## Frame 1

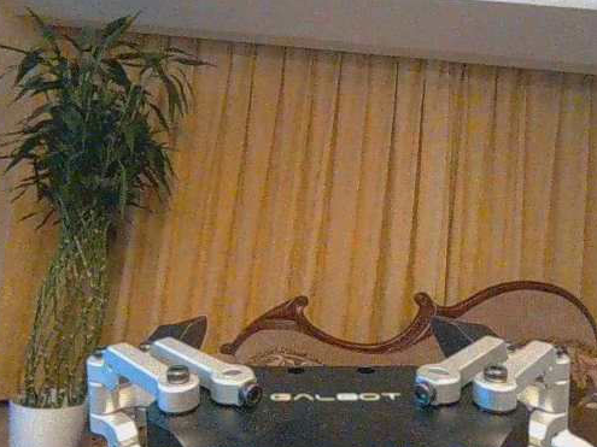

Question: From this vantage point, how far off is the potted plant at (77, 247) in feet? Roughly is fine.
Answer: 7

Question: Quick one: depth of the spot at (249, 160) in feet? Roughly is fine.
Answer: 9

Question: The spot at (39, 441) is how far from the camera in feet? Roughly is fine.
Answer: 6

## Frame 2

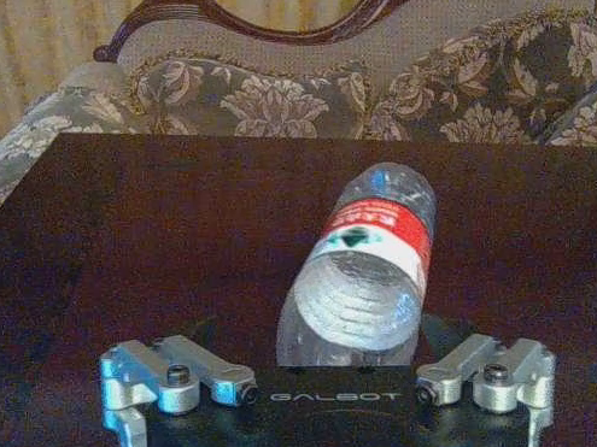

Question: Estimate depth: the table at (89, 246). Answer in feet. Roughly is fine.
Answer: 1

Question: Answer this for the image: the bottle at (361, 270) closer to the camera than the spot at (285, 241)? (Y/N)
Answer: Y

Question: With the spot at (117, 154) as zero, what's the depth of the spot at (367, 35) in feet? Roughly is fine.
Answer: 4

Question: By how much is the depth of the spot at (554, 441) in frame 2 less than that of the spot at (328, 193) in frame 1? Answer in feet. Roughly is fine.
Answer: 8

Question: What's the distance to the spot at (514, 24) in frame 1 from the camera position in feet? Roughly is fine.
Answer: 7

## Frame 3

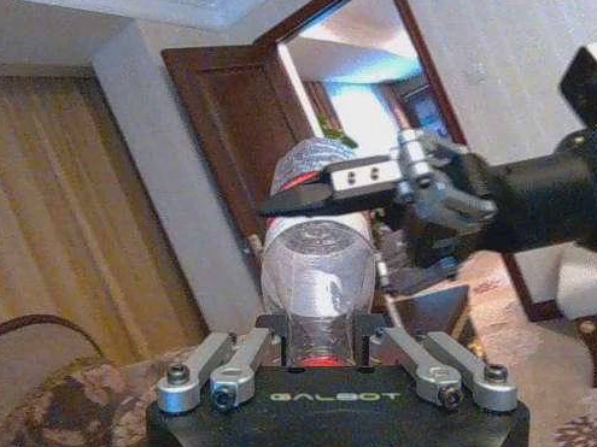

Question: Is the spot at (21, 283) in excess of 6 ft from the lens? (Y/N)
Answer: Y

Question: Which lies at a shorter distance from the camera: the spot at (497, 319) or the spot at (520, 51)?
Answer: spot at (520, 51)

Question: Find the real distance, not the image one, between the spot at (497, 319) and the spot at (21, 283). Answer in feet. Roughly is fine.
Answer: 8

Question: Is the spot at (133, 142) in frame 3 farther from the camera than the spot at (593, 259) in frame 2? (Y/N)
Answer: Y

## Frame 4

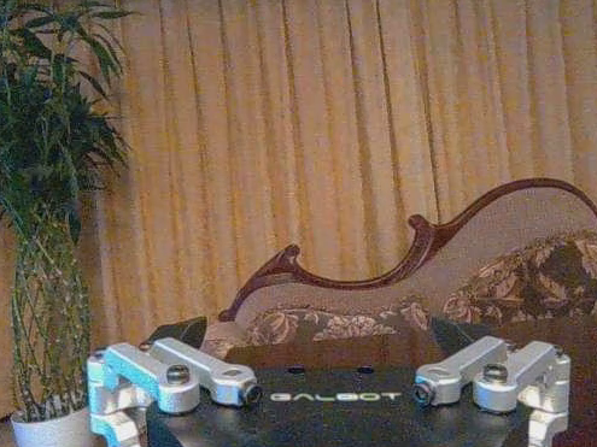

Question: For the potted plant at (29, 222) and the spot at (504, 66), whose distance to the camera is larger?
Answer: spot at (504, 66)

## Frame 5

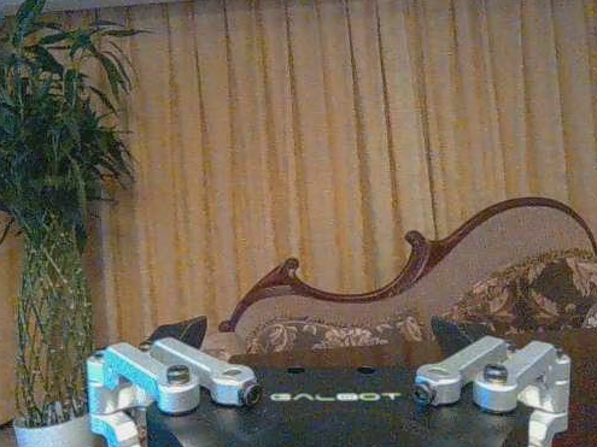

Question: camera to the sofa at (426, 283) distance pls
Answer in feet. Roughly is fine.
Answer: 7

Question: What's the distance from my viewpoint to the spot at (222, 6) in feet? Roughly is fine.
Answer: 9

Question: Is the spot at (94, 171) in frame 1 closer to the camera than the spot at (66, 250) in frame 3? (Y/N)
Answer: Y

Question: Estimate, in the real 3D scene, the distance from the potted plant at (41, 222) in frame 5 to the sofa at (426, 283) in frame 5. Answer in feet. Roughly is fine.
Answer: 5

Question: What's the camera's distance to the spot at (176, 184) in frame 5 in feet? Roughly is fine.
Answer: 9

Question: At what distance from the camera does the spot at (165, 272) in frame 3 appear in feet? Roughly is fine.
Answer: 10

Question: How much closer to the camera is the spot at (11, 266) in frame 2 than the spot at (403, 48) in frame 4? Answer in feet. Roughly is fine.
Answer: 7

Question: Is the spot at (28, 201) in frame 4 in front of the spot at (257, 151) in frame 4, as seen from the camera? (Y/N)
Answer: Y

